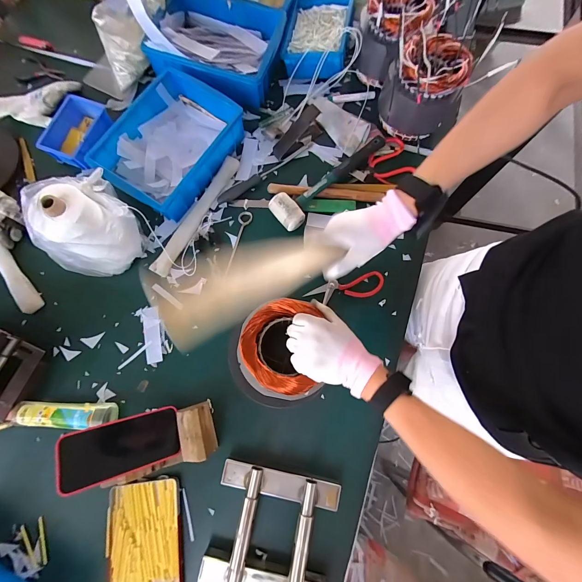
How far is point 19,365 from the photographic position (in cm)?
51.9

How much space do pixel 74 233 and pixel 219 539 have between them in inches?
21.46

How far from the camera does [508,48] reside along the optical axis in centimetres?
134.0

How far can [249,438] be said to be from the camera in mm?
514

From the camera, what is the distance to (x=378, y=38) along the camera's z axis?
578 millimetres

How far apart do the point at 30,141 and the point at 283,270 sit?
28.51 inches

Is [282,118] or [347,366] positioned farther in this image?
[282,118]

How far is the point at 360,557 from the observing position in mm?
829

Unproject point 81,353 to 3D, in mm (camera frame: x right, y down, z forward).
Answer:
(-404, 122, 548)

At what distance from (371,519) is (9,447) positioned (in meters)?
1.136

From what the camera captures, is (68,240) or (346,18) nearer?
(68,240)

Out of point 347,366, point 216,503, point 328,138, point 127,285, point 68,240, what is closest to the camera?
point 347,366

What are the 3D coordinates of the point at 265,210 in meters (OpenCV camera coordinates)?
(-0.055, -0.173, 0.609)

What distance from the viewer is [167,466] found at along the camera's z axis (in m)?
0.481

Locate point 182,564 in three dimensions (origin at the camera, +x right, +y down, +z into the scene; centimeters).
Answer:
(-17.8, 45.1, 46.8)

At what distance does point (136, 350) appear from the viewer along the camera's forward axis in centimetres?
55.2

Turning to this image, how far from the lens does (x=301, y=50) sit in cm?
63.5

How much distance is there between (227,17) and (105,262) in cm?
61.2

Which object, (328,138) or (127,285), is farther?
(328,138)

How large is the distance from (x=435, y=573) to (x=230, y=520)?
1032 millimetres

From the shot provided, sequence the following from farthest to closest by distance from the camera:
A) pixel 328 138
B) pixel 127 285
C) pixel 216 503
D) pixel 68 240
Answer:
1. pixel 328 138
2. pixel 127 285
3. pixel 216 503
4. pixel 68 240

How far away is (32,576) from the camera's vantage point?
0.459 m

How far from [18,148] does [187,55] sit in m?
0.450
